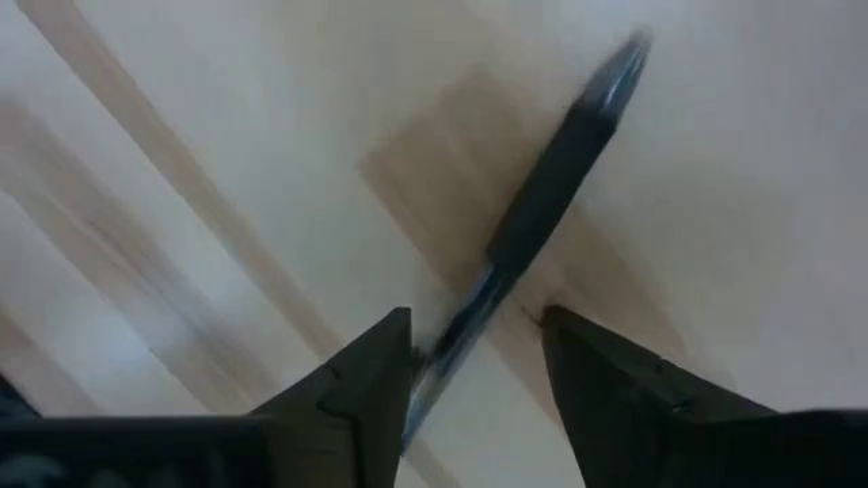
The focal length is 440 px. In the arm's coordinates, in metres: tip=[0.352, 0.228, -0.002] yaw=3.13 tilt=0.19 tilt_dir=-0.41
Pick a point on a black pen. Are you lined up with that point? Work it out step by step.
Black pen: at (544, 222)
Going straight down, the gripper lands at: (480, 313)
Gap right in the image ≈ 0.015 m
Gap up in the image ≈ 0.025 m
Image right, in the arm's axes = (cos(yaw), sin(yaw)) = (cos(3.13), sin(3.13)) = (-1.000, 0.012)
Image up, in the arm's axes = (-sin(yaw), cos(yaw)) = (-0.012, -1.000)
Move = gap right · image right + gap up · image up = 0.015 · (-1.000, 0.012) + 0.025 · (-0.012, -1.000) = (-0.015, -0.025) m
New position = tip + move = (0.352, 0.228) + (-0.015, -0.025) = (0.337, 0.203) m
Length of the move = √((-0.015)² + (-0.025)²) = 0.029 m
Lined up (within 0.02 m)? 0.029 ≥ 0.02, so no
